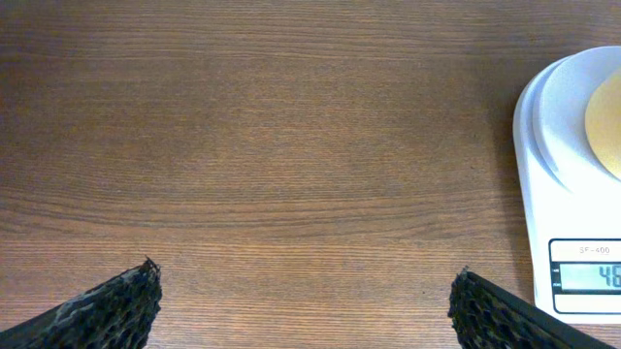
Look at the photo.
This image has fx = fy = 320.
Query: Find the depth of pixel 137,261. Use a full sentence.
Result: Pixel 137,261 is at a depth of 26.1 centimetres.
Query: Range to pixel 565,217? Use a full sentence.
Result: Pixel 565,217 lies at roughly 24.2 centimetres from the camera.
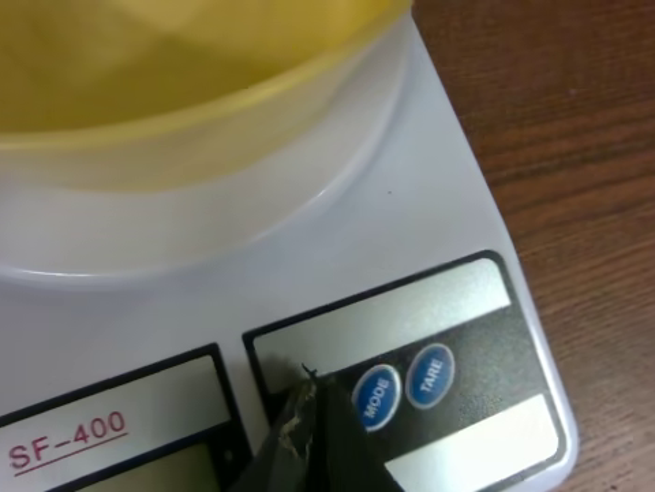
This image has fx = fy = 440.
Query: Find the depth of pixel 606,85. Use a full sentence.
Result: Pixel 606,85 is at a depth of 16.2 centimetres.
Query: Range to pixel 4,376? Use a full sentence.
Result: Pixel 4,376 lies at roughly 9.2 centimetres from the camera.
